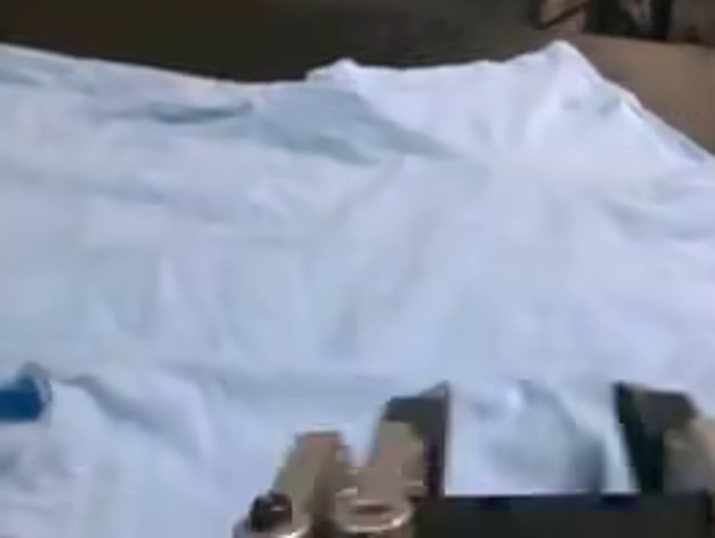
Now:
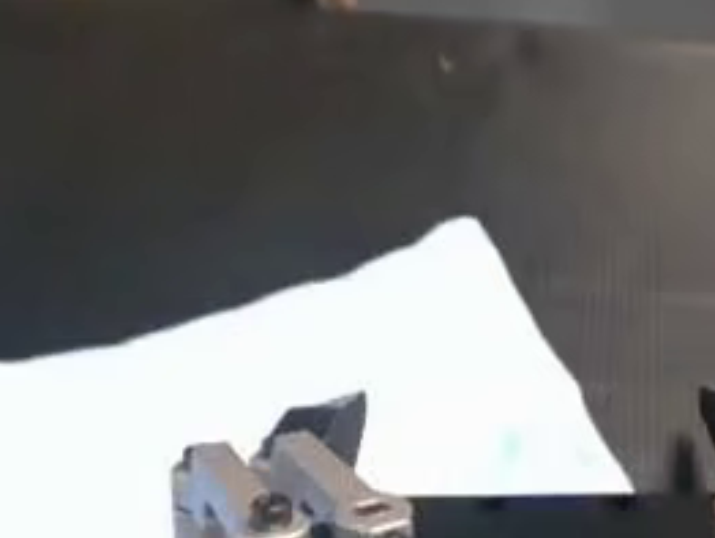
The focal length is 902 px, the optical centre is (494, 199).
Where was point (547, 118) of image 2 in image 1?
[444, 54]
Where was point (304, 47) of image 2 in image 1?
[290, 15]
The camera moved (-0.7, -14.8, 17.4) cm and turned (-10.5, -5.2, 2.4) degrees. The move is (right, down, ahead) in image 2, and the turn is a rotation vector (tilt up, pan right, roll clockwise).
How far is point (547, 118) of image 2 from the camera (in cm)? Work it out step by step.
In image 1: (444, 54)
Lens distortion: small
Without the rotation = (444, 54) rotated by (10.5, 5.2, -2.4) degrees = (516, -122)
Shift in y = -122 − 118 = -240 px
Pixels from centre = -122 − 199 = -321 px
Depth = (focal length × move down − pixels from centre × move ahead) ÷ shift = (902 × (-14.8) − (-321) × 17.4) ÷ (-240) = (-13349.6 − (-5585.4)) ÷ (-240) = -7764.2 ÷ (-240) = 32.4 cm
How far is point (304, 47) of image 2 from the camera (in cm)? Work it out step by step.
In image 1: (290, 15)
Lens distortion: small
Without the rotation = (290, 15) rotated by (10.5, 5.2, -2.4) degrees = (355, -154)
Shift in y = -154 − 47 = -201 px
Pixels from centre = -154 − 199 = -353 px
Depth = (focal length × move down − pixels from centre × move ahead) ÷ shift = (902 × (-14.8) − (-353) × 17.4) ÷ (-201) = (-13349.6 − (-6142.2)) ÷ (-201) = -7207.4 ÷ (-201) = 35.9 cm
